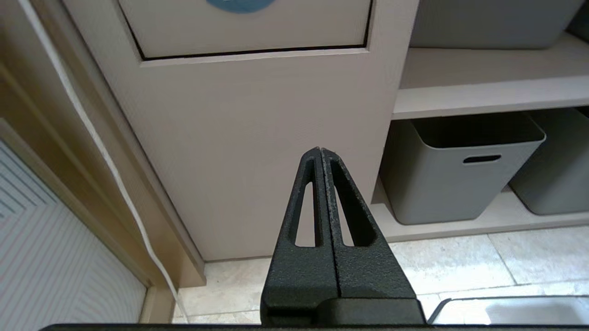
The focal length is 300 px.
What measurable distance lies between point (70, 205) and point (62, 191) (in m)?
0.029

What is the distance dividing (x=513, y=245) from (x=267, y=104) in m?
0.801

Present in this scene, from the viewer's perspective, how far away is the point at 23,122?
0.361 metres

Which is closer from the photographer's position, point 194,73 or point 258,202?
point 194,73

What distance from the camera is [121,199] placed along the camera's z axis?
0.523 meters

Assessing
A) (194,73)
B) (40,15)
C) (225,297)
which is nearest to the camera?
(40,15)

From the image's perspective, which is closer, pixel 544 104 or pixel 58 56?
pixel 58 56

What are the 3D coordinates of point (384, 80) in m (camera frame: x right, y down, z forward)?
(0.130, -0.129, 0.436)

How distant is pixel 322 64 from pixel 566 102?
0.436m

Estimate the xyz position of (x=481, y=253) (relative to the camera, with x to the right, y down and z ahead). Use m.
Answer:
(0.503, 0.227, 0.799)

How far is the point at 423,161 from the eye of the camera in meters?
0.635

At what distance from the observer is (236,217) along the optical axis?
0.678 metres

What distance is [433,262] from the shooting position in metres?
0.785

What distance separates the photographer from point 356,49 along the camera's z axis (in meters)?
0.407

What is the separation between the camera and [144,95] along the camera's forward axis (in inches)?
16.80

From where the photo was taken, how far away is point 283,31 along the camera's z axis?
38.8cm

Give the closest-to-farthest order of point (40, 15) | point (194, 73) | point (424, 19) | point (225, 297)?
1. point (40, 15)
2. point (194, 73)
3. point (424, 19)
4. point (225, 297)

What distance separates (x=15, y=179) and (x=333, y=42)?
43.6 centimetres

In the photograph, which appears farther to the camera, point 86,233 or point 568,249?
point 568,249

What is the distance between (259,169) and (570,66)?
0.629 meters

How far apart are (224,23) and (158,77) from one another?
0.119m

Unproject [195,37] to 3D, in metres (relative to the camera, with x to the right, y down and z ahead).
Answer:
(-0.128, -0.170, 0.385)

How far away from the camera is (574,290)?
0.730 meters
